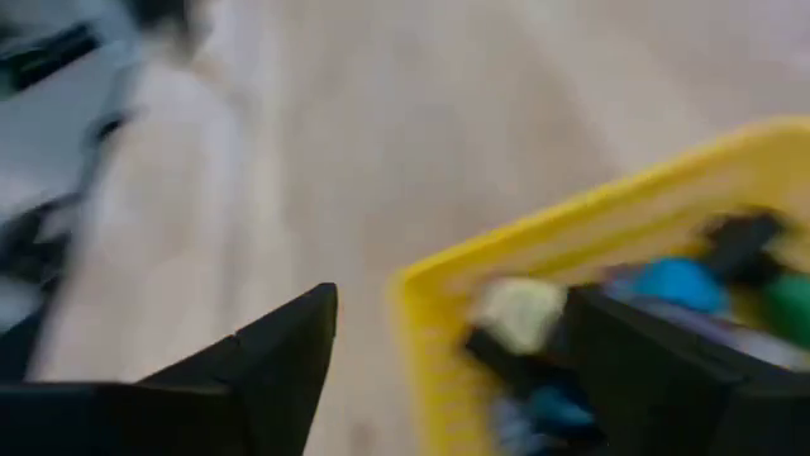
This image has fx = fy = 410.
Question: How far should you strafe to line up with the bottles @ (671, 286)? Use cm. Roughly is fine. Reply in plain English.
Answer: I need to move sideways to line up with the bottles @ (671, 286), and the move is 8 cm right.

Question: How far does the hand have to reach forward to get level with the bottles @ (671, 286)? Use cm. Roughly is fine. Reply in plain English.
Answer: Depth-wise, along the approach, the bottles @ (671, 286) lies in front of the fingers by 3 cm.

